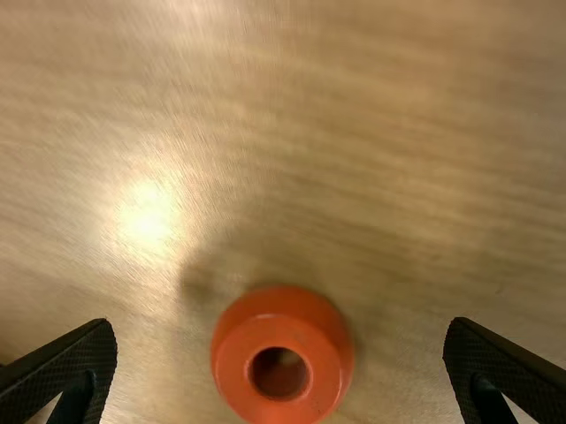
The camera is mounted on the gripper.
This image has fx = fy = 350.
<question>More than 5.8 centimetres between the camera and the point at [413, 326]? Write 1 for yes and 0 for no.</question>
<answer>1</answer>
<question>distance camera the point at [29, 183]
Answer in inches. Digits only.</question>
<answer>4.6</answer>
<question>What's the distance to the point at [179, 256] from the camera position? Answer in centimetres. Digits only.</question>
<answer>11.5</answer>
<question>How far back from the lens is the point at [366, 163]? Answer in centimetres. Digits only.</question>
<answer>10.4</answer>
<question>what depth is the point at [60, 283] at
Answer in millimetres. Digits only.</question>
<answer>122</answer>
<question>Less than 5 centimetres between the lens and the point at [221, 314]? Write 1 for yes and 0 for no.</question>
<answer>0</answer>
